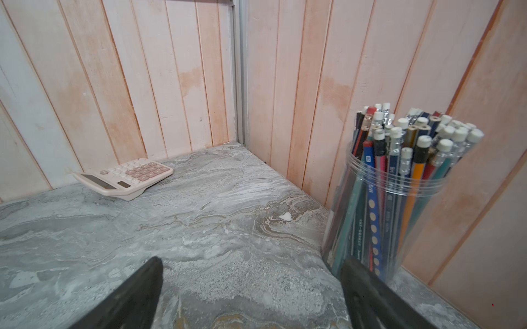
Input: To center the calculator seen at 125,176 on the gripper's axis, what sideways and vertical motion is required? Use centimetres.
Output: left by 29 centimetres, down by 12 centimetres
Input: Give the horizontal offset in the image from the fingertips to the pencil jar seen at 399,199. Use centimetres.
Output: right by 12 centimetres
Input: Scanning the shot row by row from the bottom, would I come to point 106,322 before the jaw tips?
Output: yes
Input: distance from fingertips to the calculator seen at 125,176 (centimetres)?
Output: roughly 43 centimetres
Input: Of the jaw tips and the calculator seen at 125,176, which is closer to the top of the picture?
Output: the calculator seen at 125,176
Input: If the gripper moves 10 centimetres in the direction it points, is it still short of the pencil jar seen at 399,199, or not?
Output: no
